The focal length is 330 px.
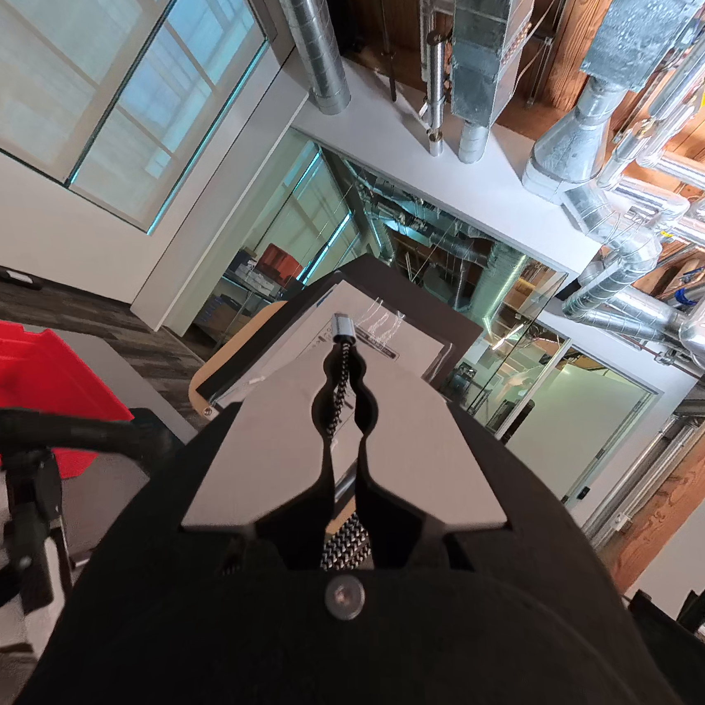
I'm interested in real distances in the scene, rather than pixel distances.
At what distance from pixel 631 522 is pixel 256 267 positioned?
13.989ft

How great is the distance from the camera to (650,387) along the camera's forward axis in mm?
3415

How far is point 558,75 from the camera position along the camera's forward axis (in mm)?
2522

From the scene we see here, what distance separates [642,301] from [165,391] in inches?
153.87

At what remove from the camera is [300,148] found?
3497 millimetres

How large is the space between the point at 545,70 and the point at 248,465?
353.0 centimetres

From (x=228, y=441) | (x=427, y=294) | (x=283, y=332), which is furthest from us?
(x=427, y=294)

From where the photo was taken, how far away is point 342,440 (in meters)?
0.473

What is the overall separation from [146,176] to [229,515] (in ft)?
12.003

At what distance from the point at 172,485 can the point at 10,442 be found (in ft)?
0.818

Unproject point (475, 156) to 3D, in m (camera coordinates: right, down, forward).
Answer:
(0.979, -1.561, 2.746)

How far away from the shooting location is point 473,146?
2.640m

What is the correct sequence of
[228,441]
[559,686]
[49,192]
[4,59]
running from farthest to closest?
[49,192] → [4,59] → [228,441] → [559,686]

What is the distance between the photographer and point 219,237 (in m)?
3.493

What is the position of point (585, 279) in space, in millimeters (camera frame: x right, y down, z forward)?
(2116, -651, 3083)

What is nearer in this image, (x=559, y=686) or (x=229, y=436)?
(x=559, y=686)

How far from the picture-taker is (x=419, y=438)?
0.083 meters

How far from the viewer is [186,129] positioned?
116.35 inches

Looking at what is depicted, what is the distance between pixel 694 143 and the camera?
2.344 metres

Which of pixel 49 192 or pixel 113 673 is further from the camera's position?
pixel 49 192

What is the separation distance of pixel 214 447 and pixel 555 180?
3.024 m

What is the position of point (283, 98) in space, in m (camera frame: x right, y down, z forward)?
(-0.651, -2.364, 3.208)
